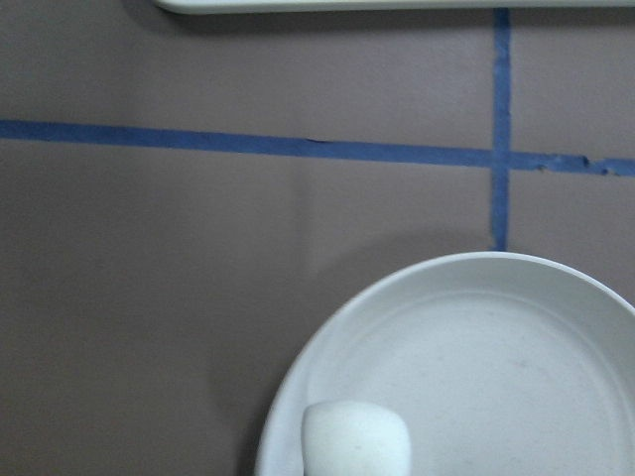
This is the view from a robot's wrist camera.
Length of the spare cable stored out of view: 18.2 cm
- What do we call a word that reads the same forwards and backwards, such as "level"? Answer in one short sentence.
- Such a word is called a palindrome.
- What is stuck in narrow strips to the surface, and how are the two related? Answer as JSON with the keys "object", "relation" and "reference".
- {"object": "blue tape", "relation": "on", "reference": "brown surface"}
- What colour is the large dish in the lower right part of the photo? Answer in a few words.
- White or pale grey
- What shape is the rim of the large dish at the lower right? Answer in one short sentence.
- The rim of the dish is round.
- Is the spot at (408,388) less than 100 millimetres out from the lens? True or false?
- False
- How far is the plate seen at (495,368) away from the spot seen at (355,441)?
- Somewhere around 118 millimetres.
- What's the distance to the spot at (173,211) from the camera position?
- The spot at (173,211) sits about 233 millimetres away.
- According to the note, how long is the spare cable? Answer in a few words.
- 18.2 cm
- Say which is nearer to the lens: the spot seen at (355,441) or the plate seen at (495,368).
- Going with the spot seen at (355,441).
